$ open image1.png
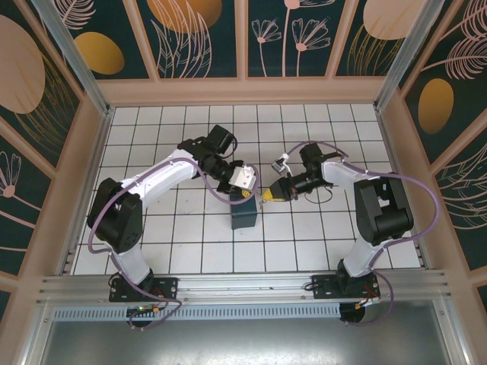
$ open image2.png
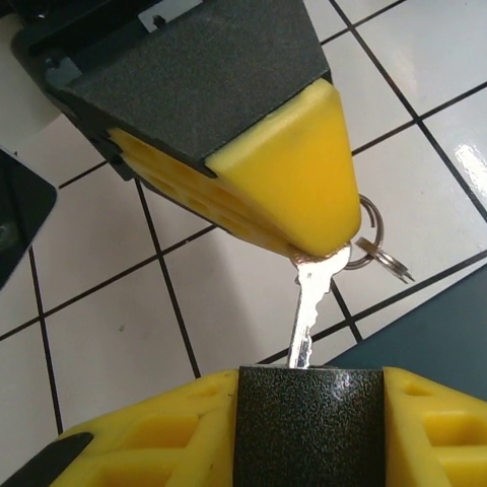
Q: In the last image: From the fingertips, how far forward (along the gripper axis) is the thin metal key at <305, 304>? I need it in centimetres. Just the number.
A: 1.4
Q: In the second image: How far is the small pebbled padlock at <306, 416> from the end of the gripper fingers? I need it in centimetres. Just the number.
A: 1.2
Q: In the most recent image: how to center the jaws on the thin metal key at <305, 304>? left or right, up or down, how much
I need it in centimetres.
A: left 0.0, then up 1.5
